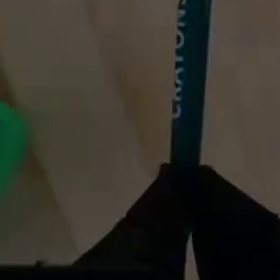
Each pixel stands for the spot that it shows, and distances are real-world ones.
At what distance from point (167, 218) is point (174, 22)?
0.14m

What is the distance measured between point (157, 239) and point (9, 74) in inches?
5.97

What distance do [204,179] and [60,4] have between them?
5.14 inches

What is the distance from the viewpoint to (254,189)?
20.6 cm

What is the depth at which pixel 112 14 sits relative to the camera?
193 millimetres

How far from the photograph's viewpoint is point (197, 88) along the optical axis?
0.10 meters

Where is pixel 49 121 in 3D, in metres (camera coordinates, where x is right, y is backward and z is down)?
(-0.042, -0.200, -0.009)

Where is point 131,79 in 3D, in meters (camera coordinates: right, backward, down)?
(-0.004, -0.198, -0.029)

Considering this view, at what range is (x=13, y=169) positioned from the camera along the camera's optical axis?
0.20 meters

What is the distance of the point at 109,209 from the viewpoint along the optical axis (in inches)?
8.14

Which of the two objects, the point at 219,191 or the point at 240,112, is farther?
the point at 240,112

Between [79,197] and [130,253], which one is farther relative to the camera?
[79,197]

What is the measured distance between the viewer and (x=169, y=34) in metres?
0.20

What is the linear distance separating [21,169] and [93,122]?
0.135 ft

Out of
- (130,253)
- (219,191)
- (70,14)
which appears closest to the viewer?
(130,253)

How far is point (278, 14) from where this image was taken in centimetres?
19.4

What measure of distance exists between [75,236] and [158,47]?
100 mm

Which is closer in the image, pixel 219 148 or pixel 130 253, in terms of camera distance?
pixel 130 253

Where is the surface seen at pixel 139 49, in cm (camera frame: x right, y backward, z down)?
(0.0, -19.6, -4.2)

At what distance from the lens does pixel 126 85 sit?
19.8 cm

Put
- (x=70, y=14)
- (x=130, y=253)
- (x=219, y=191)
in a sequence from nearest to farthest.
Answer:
(x=130, y=253) → (x=219, y=191) → (x=70, y=14)

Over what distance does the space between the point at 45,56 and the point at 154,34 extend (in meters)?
0.05

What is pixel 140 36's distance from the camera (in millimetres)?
195
